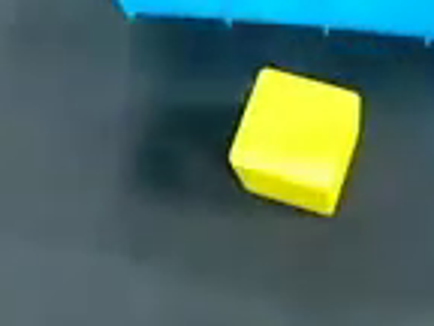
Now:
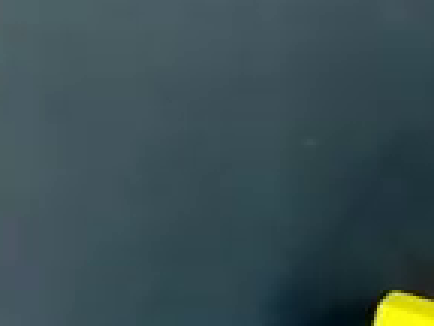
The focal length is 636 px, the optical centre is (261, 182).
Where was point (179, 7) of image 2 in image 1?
out of view
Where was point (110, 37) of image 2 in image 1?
out of view
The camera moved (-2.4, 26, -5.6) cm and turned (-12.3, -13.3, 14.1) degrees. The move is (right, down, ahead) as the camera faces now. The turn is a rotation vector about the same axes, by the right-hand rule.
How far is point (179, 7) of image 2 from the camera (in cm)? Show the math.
In image 1: out of view, so can't triangulate
Depth by eye ≈ 29.6 cm
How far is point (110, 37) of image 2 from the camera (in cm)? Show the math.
In image 1: out of view, so can't triangulate
Depth by eye ≈ 31.1 cm
